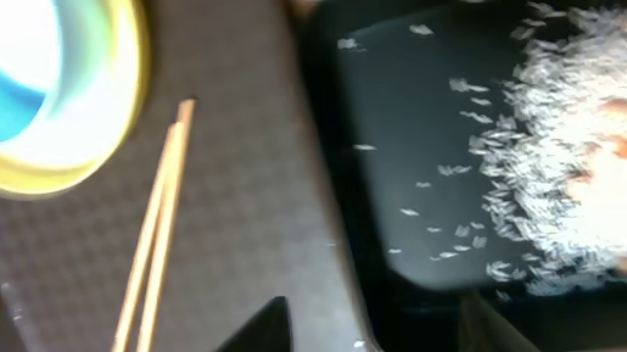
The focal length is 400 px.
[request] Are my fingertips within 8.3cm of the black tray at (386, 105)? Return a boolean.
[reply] False
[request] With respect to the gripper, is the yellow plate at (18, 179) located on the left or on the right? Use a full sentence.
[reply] Horizontally, the yellow plate is offset from the gripper to the left.
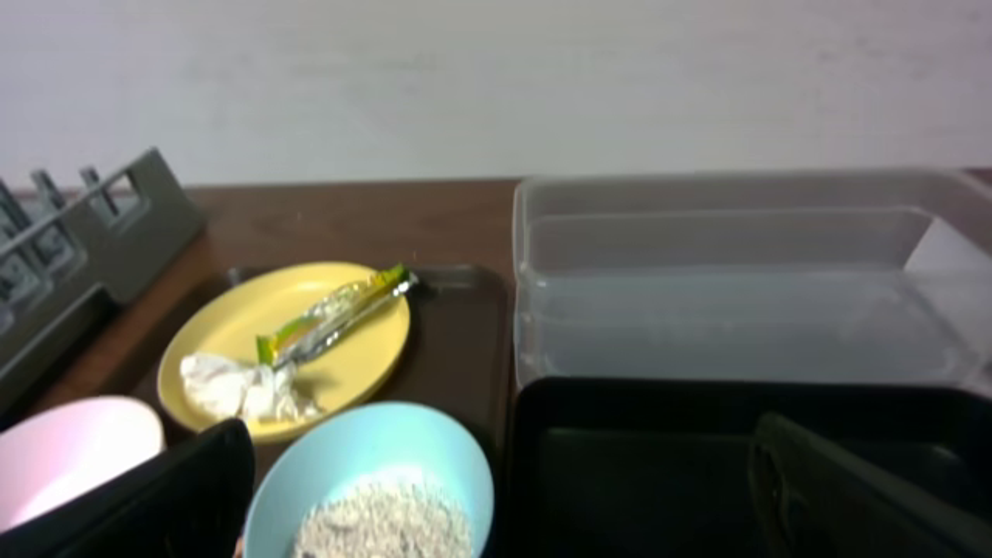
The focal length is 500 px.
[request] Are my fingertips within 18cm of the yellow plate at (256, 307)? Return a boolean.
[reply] False
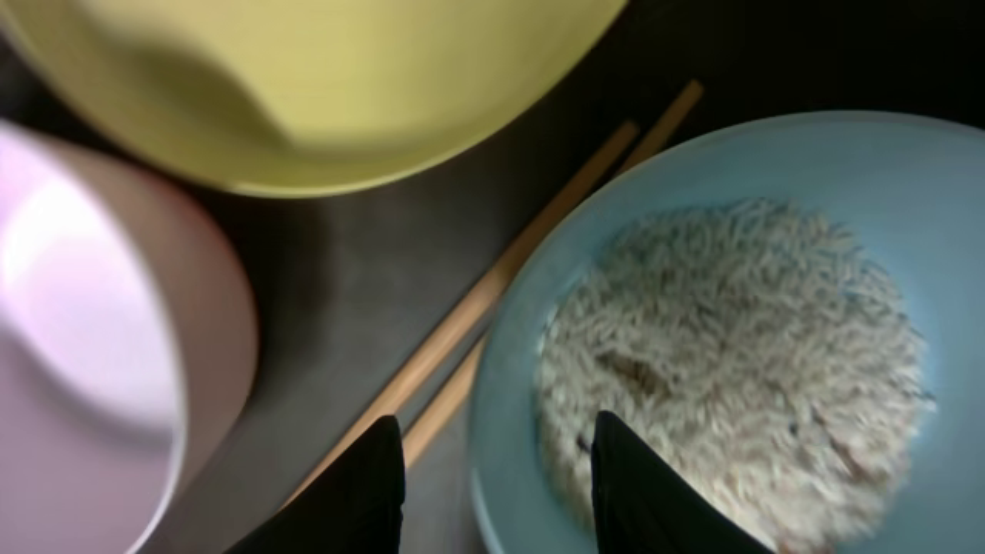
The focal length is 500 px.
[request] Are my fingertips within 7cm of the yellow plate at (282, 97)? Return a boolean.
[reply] False
